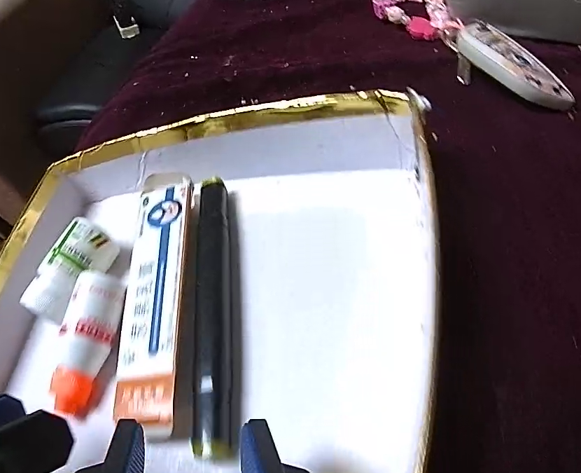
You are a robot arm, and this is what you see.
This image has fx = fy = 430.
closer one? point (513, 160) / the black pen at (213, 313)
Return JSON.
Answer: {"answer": "black pen at (213, 313)"}
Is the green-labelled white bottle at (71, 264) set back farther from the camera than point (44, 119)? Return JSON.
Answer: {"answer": false}
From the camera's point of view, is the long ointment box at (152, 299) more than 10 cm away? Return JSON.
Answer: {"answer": true}
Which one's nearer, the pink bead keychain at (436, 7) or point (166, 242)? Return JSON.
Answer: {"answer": "point (166, 242)"}
